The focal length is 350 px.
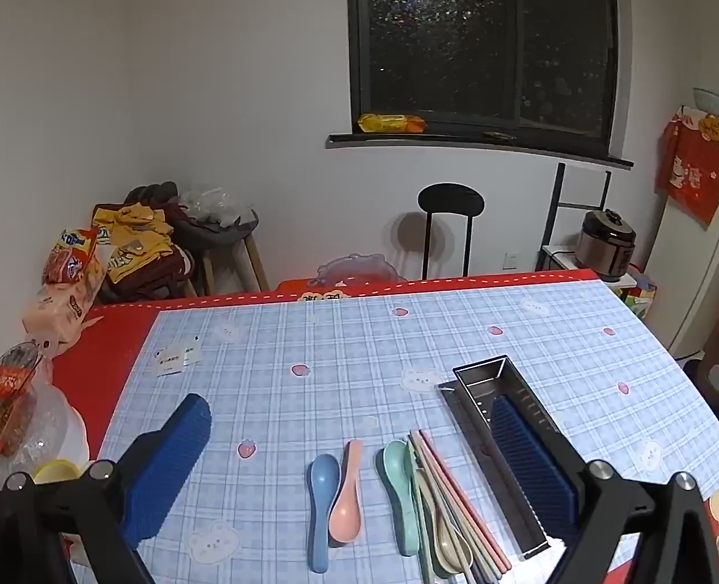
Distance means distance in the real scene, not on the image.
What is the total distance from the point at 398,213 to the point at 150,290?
1.000 m

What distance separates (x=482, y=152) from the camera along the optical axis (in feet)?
4.307

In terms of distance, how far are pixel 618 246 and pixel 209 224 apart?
160.2cm

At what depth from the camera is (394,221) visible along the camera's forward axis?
144.6 cm

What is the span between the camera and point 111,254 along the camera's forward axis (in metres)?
0.779

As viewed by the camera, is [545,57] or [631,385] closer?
[631,385]

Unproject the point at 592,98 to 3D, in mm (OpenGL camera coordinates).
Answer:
(1219, 1015, -1310)

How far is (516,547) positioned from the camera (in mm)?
291

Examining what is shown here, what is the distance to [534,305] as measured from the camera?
2.203ft

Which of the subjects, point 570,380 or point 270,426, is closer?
point 270,426

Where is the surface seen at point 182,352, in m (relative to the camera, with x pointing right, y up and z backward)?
(-0.316, -0.108, -0.561)

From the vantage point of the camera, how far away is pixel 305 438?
43.6 cm

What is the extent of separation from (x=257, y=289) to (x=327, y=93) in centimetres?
87.0

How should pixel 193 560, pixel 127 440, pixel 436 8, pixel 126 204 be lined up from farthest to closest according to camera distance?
pixel 436 8 → pixel 126 204 → pixel 127 440 → pixel 193 560

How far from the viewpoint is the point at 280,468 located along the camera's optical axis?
39.5cm

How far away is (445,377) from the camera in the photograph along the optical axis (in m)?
0.524

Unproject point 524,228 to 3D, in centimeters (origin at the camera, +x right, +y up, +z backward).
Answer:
(79.5, 31.1, -153.9)

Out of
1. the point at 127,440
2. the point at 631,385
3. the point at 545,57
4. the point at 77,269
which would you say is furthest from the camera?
the point at 545,57

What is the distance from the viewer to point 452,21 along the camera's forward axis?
1.085 m

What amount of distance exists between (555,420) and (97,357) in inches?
32.19

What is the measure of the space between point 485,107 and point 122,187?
149.9 cm

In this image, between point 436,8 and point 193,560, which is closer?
point 193,560

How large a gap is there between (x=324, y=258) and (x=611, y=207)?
1.563 meters
